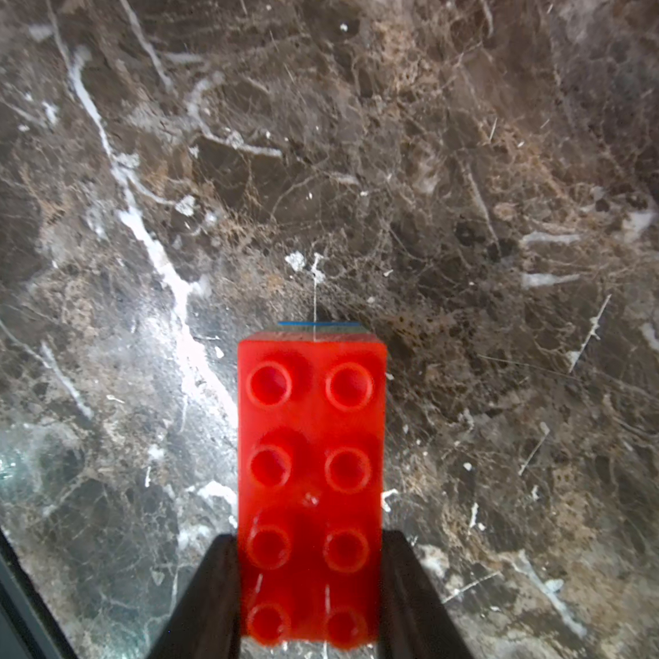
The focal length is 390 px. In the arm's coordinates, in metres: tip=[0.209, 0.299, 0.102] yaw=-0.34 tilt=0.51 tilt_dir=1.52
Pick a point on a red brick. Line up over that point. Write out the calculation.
Red brick: pixel (311, 456)
Spot straight below the gripper: (312, 553)
Error right in the picture ≈ 0.001 m
Error up in the picture ≈ 0.026 m
Picture right, in the arm's axes = (cos(yaw), sin(yaw)) = (cos(-0.34), sin(-0.34)) = (0.943, -0.333)
Picture up, in the arm's axes = (-sin(yaw), cos(yaw)) = (0.333, 0.943)
Move = error right × picture right + error up × picture up = 0.001 × (0.943, -0.333) + 0.026 × (0.333, 0.943) = (0.010, 0.024) m
New position = tip + move = (0.209, 0.299) + (0.010, 0.024) = (0.219, 0.323) m
Length of the move = √(0.010² + 0.024²) = 0.026 m
Lined up already (within 0.02 m)? 0.026 ≥ 0.02, so no
